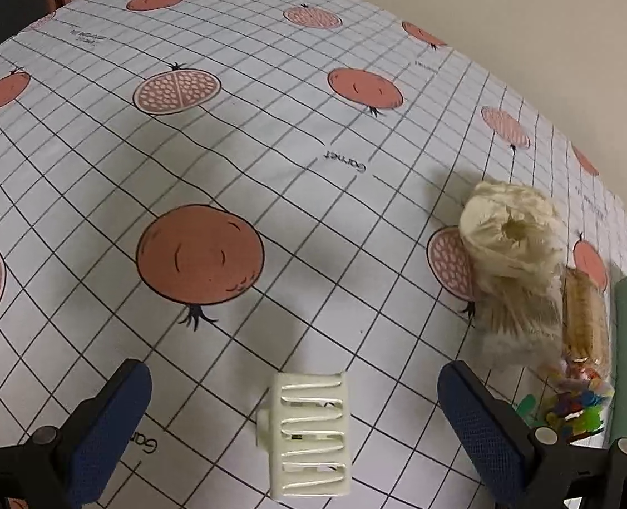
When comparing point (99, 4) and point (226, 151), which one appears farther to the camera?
point (99, 4)

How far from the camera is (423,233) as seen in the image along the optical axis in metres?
0.228

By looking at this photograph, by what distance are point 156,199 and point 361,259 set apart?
0.428 feet

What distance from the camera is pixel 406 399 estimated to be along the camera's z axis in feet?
0.573

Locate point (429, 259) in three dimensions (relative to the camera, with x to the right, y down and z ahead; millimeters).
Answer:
(77, 3, 219)

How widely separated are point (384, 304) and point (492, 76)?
15.74 inches

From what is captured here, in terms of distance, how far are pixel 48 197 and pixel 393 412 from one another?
25.1 cm

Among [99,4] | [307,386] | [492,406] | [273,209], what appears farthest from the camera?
[99,4]

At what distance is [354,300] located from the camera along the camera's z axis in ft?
0.635

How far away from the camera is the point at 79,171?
18.7cm

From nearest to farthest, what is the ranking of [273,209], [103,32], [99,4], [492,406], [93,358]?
[492,406] → [93,358] → [273,209] → [103,32] → [99,4]

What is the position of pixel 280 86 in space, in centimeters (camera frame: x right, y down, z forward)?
(-2.6, -14.1, 26.2)

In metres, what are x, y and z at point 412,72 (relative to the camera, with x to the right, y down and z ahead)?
(0.111, -0.200, 0.328)

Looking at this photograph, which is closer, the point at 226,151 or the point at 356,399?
the point at 356,399

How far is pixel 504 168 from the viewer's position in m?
0.292

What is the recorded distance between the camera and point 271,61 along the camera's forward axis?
278mm

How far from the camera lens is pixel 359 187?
0.231m

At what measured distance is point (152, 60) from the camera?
0.250m

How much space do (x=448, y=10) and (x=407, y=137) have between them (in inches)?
12.37

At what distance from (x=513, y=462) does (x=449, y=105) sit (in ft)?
1.118

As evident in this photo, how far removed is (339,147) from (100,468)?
0.780 ft

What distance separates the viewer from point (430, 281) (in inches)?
8.35

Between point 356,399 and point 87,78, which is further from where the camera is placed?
point 87,78
